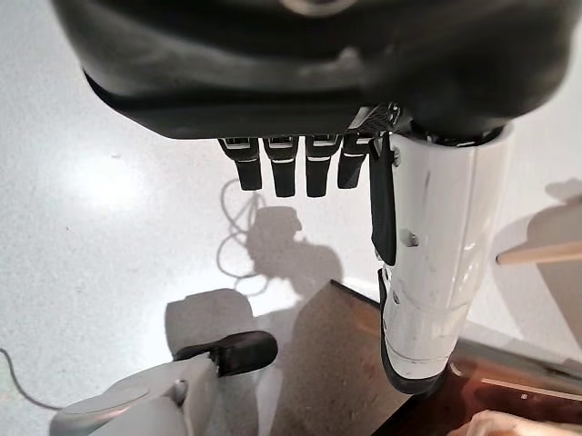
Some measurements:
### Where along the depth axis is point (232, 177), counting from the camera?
about 61.1cm

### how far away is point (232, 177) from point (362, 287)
about 35.0cm

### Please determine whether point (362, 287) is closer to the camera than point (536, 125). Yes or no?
yes

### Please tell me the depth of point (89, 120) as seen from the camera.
about 59.7cm

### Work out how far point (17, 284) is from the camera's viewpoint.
about 51.3cm

